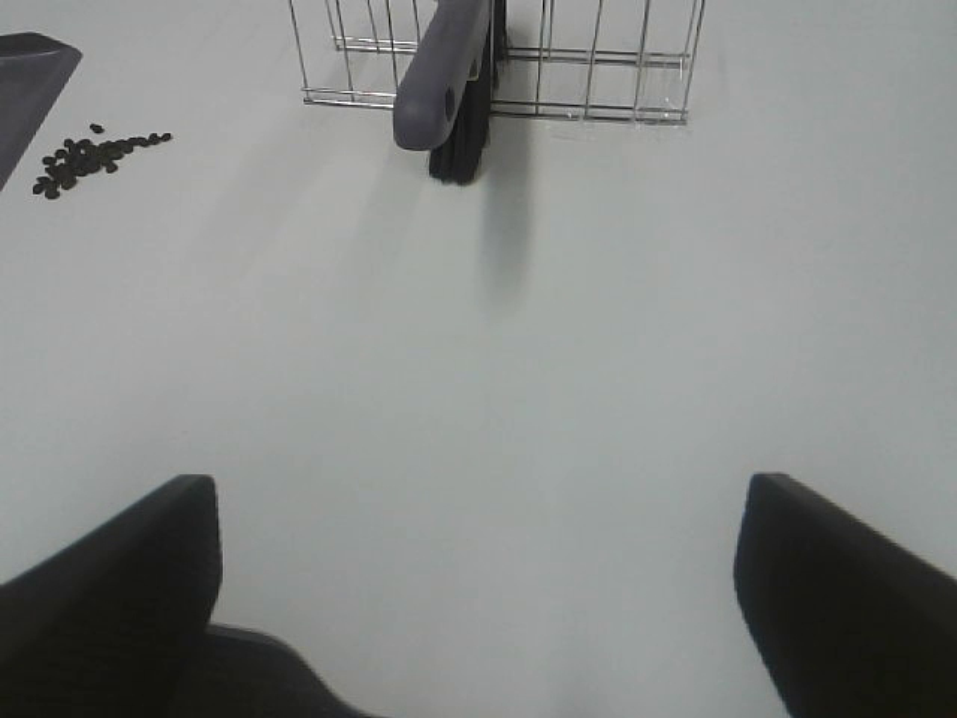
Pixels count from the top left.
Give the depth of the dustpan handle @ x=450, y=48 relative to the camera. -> 391 mm
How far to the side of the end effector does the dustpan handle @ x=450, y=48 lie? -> left: 8 mm
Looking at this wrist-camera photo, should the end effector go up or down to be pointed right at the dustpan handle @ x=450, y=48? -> up
